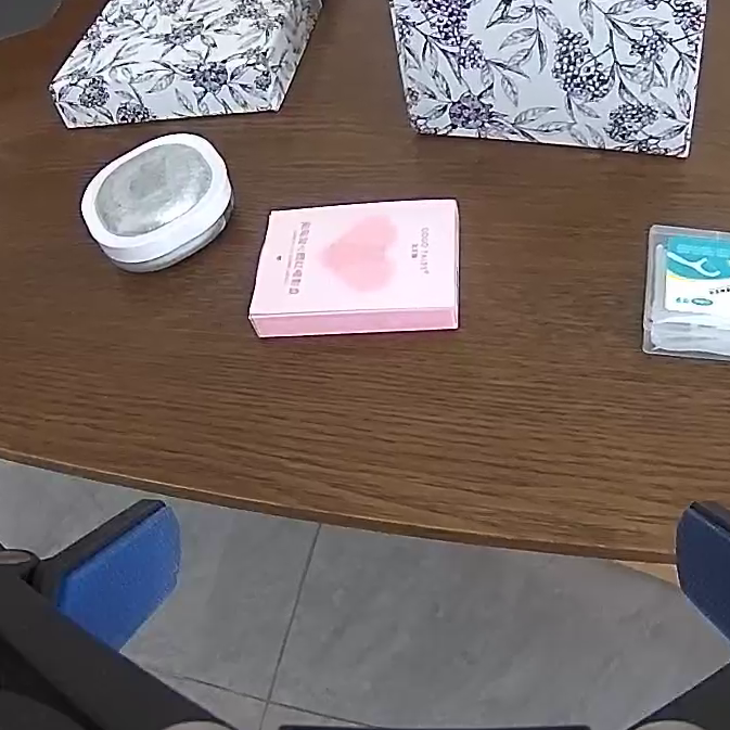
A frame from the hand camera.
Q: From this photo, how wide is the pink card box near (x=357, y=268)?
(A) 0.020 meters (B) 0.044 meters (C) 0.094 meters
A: (C)
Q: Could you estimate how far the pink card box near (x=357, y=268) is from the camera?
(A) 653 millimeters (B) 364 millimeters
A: (B)
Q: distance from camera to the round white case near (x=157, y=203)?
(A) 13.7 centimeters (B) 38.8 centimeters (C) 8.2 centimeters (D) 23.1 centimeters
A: (B)
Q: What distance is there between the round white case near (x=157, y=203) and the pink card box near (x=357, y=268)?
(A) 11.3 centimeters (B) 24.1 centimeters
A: (A)
